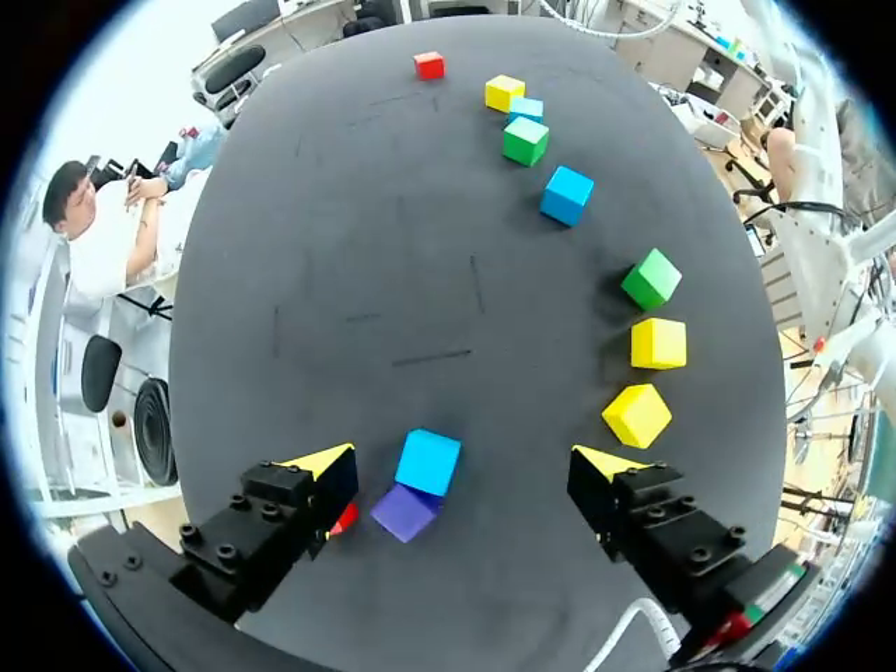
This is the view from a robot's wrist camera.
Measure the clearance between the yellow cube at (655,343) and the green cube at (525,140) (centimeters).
15.4 cm
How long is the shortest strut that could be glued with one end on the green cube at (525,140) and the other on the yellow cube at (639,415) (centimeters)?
19.0 cm
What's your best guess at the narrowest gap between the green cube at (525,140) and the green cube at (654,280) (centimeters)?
11.9 cm
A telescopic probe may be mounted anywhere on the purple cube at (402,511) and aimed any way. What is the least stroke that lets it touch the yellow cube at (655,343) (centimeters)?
15.5 cm
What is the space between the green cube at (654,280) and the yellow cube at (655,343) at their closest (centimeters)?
1.4 cm
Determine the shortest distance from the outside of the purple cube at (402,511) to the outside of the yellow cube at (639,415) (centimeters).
11.7 cm
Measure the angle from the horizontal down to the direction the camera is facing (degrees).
77 deg
